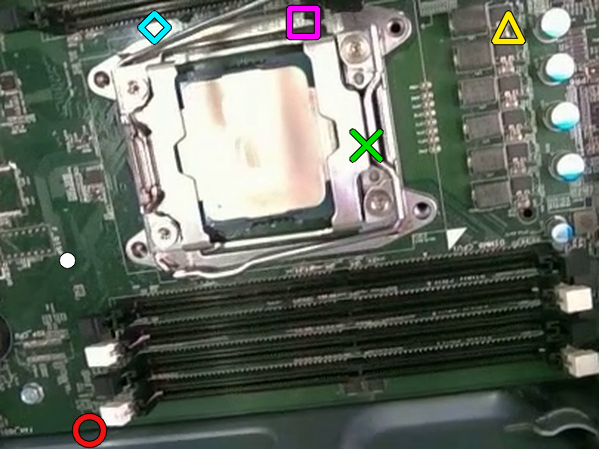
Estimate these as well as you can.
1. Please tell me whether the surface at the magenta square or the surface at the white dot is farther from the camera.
The surface at the white dot.
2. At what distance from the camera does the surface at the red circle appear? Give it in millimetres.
221 millimeters.
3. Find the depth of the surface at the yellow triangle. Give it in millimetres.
166 millimeters.
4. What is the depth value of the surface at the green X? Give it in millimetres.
176 millimeters.
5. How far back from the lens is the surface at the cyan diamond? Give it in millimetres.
185 millimeters.
